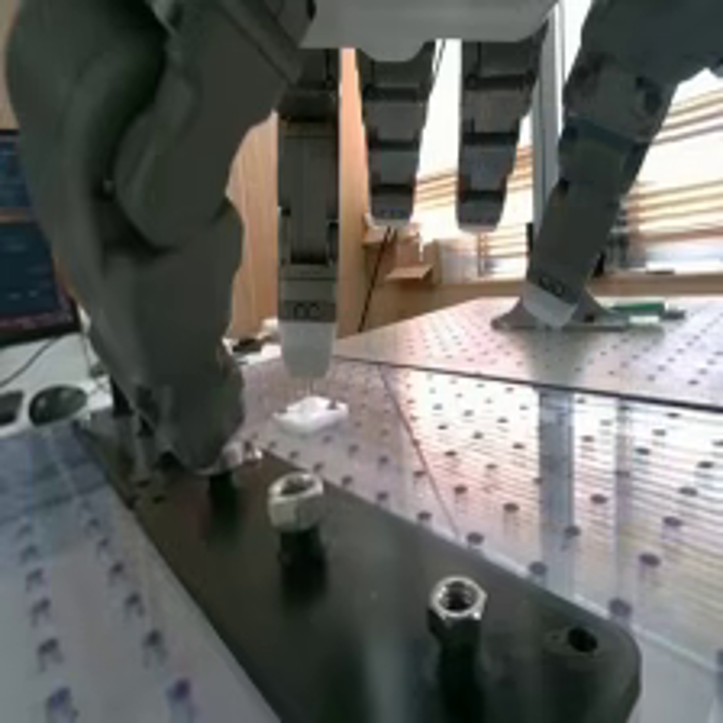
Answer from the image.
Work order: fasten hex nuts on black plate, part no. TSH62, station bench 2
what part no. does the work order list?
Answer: Part no. TSH62
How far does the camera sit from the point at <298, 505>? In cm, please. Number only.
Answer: 15
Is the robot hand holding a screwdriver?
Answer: No, there's no screwdriver in the hand.
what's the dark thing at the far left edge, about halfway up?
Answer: It's a computer monitor, partly cut off by the frame.
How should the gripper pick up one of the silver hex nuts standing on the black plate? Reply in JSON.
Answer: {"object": "silver hex nut", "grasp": "pinch opposite flats with two fingertips", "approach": "from above", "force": "light but firm", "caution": "avoid bumping the neighbouring nut"}
